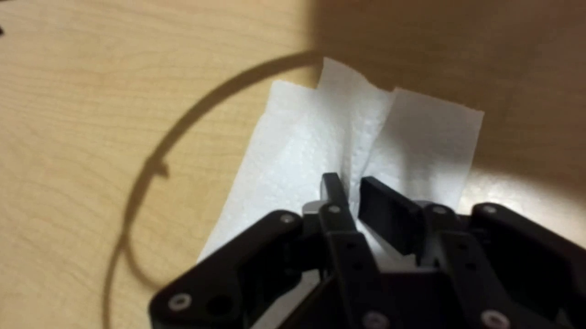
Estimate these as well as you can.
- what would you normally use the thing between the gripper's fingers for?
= it looks like a paper napkin or tissue, normally used for wiping up or cleaning hands.
- The white napkin at (293,146) — depth? Answer in inches. Just the number.
= 7
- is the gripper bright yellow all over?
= no, it's black
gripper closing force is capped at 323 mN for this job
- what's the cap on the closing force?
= 323 mN
- For this image, is the light wooden table at (69,114) less than 20 inches away from the camera? Answer yes or no.
= Yes
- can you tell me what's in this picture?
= a black robot gripper is pinching a white piece of thin paper on a light wood-grain surface, with a curved shadow off to the left.
